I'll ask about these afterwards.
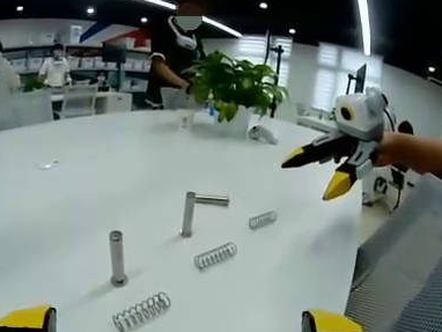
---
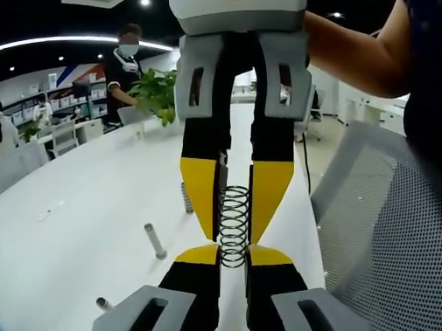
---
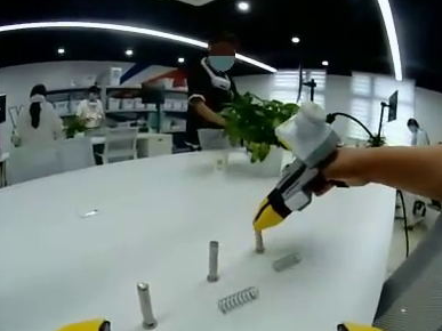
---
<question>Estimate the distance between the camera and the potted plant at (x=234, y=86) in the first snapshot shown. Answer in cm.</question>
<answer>~85.0 cm.</answer>
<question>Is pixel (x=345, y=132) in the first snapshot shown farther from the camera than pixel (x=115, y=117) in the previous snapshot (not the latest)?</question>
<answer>No.</answer>
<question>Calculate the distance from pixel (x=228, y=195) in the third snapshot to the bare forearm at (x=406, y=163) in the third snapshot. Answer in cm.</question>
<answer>~48.6 cm.</answer>
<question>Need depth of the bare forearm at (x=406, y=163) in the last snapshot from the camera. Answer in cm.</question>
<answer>~26.2 cm.</answer>
